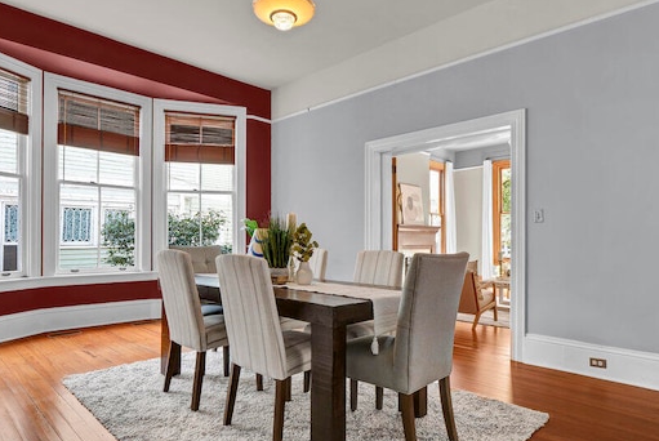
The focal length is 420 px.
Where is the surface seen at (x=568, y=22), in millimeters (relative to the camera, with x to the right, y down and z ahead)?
(1922, -1594, 3598)

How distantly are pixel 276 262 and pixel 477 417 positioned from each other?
155 centimetres

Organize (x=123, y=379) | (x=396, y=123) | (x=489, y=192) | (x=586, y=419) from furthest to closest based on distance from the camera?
(x=489, y=192), (x=396, y=123), (x=123, y=379), (x=586, y=419)

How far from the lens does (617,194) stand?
3318 mm

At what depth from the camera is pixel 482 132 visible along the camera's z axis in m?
4.09

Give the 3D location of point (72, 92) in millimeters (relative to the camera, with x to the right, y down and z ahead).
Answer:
(-2976, -1481, 4871)

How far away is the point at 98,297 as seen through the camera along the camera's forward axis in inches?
195

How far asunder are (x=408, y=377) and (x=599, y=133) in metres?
2.66

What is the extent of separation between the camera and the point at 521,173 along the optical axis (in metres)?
3.79

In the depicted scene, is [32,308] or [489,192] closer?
[32,308]

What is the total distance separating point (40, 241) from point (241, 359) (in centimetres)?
355

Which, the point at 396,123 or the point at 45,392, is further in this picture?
the point at 396,123

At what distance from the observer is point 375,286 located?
9.25 feet

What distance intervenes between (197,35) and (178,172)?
1.82 m

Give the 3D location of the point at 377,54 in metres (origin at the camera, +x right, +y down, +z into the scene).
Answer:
(0.54, -1.88, 4.97)

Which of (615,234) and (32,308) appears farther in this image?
(32,308)

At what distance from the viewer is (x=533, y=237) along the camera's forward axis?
3726mm

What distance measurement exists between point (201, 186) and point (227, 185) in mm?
359

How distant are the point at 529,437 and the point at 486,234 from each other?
5904 millimetres

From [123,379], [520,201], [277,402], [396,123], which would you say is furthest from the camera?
[396,123]

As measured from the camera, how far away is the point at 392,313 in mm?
2276

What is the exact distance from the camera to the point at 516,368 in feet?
11.6

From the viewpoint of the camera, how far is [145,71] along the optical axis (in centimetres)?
494
